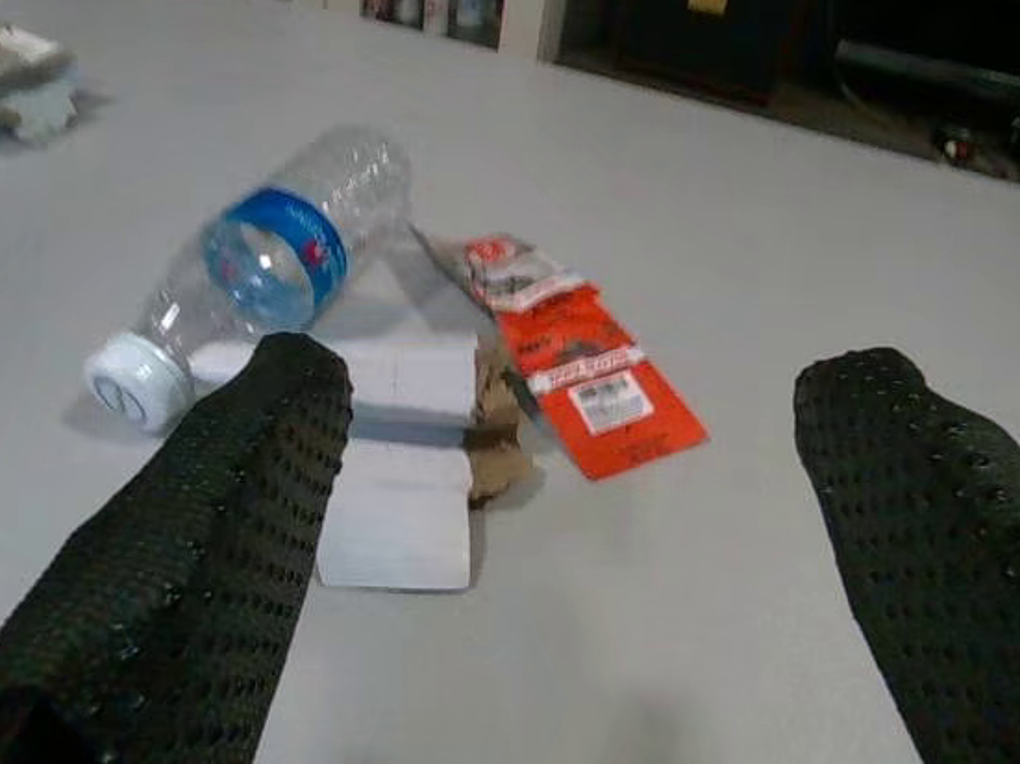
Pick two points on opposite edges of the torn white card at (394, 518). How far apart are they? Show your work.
Physical span: about 4.4 cm
Opposite edges: (393, 587), (396, 444)
Span in the image = sqrt((396 - 393)^2 + (587 - 444)^2) = 143 px
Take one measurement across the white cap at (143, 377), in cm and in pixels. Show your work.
Physical span: about 2.3 cm
Opposite edges: (112, 409), (167, 354)
Span in the image = sqrt((167 - 112)^2 + (409 - 354)^2) = 78 px
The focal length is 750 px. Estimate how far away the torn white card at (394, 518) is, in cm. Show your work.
Distance from the camera = focal length * physical span / span in the image = 750 * 4.4 / 143 = 23.1 cm
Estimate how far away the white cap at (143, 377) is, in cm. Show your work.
Distance from the camera = focal length * physical span / span in the image = 750 * 2.3 / 78 = 22.1 cm
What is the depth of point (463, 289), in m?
0.34
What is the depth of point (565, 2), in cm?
109.4
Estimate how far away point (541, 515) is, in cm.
23.9
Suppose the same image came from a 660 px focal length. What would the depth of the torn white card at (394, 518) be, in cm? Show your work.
Distance from the camera = focal length * physical span / span in the image = 660 * 4.4 / 143 = 20.3 cm
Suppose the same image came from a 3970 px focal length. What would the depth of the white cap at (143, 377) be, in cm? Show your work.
Distance from the camera = focal length * physical span / span in the image = 3970 * 2.3 / 78 = 117.1 cm
